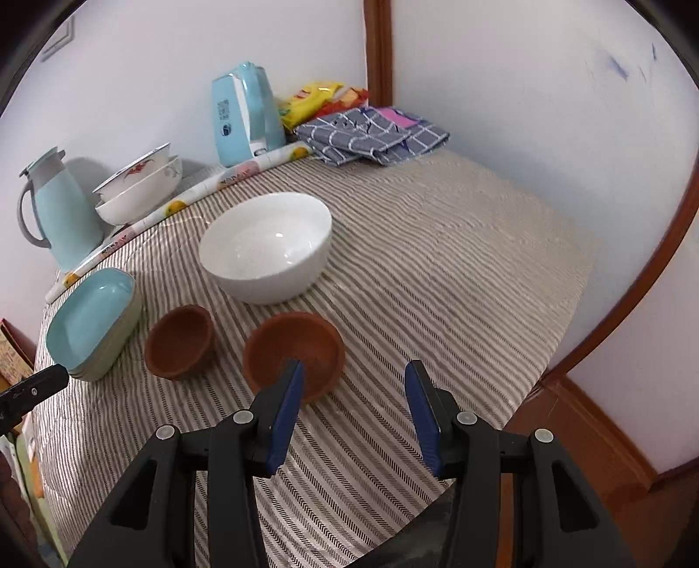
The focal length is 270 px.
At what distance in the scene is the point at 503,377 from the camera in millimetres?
186

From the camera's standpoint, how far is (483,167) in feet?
1.446

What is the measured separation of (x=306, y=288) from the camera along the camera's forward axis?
224 mm

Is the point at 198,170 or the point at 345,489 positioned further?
the point at 198,170

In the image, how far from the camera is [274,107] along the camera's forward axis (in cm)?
40.7

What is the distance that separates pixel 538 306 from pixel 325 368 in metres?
0.217

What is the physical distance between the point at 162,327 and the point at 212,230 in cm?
10.1

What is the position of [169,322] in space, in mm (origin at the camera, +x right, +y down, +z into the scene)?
(-164, 22, 196)

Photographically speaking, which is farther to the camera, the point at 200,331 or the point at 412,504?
the point at 200,331

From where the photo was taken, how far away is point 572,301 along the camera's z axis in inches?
9.09

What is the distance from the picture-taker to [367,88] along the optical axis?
0.631 m

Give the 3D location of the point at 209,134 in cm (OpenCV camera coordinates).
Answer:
(-32.5, -36.4, 45.6)

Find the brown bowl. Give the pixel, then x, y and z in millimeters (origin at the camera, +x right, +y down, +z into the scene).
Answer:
(292, 349), at (-46, 39, 193)

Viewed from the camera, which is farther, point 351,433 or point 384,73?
point 384,73

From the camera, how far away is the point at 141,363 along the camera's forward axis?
19.6 cm

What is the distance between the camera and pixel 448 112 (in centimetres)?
53.4

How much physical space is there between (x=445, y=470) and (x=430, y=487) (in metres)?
0.109
